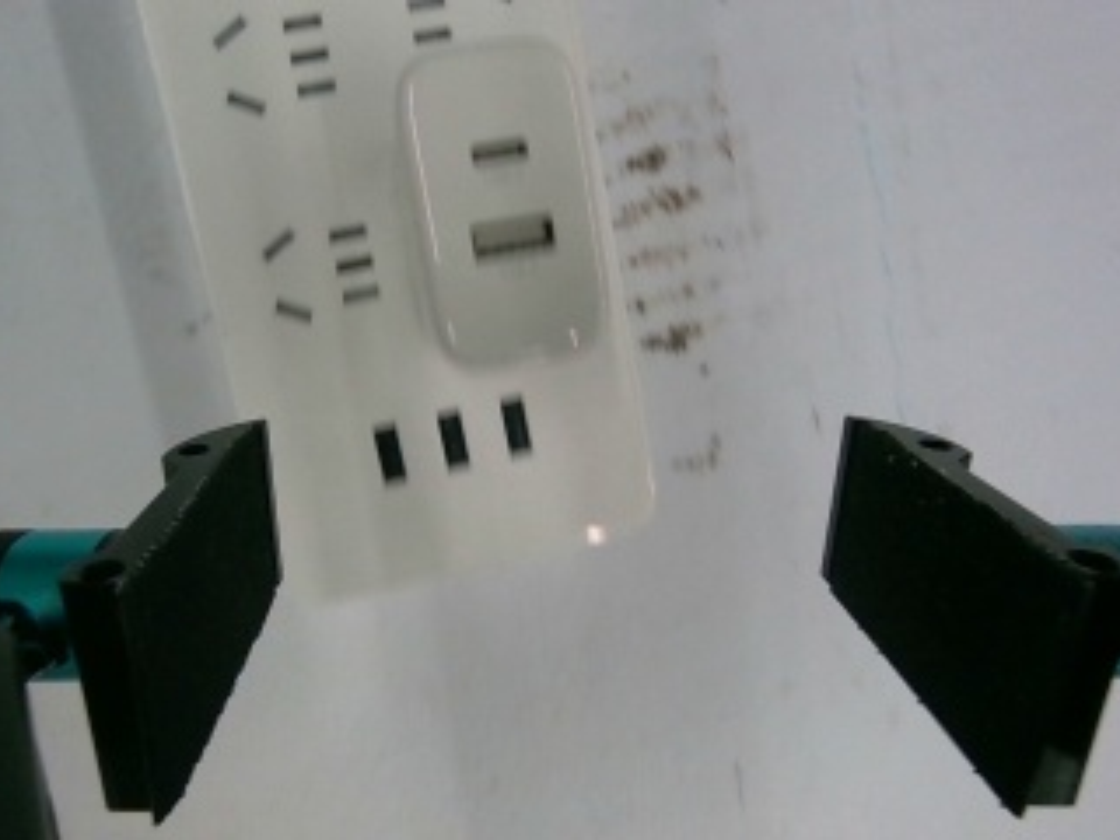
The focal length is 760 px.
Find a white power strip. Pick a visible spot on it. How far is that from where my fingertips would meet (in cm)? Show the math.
Where the fingertips would meet: pixel (531, 463), depth ≈ 11.2 cm
White power strip: pixel (383, 124), depth ≈ 15.3 cm
Ahead = object depth - fingertip depth = 15.3 - 11.2 = 4.1 cm
Right of the fingertips ≈ -2.7 cm
Down from the fingertips ≈ -6.6 cm
Total distance = √(ahead² + right² + down²) = √(4.1² + (-2.7)² + (-6.6)²) = 8.2 cm
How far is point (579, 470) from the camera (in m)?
0.166
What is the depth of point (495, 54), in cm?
15.4
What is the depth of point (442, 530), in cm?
16.3
